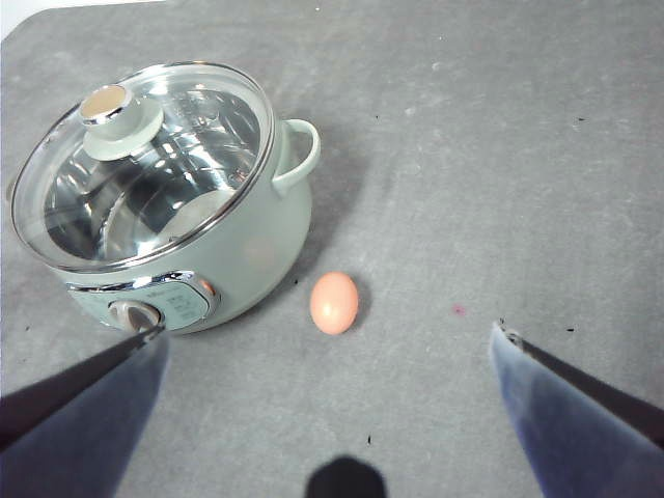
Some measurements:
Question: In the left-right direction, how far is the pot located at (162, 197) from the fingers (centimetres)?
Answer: My estimate is 19.1 cm left.

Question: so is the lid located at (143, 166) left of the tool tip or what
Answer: Yes

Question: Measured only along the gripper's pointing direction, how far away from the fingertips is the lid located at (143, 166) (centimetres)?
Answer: Around 36.2 cm forward.

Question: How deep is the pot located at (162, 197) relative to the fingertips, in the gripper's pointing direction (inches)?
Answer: Approximately 14.8 in.

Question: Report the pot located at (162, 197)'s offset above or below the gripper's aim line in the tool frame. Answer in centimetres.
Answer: Shift 6.0 cm down.

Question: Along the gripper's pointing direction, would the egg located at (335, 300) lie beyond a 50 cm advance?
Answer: No

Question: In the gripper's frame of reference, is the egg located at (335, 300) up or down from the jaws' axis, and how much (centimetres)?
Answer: It's 11.5 cm down.

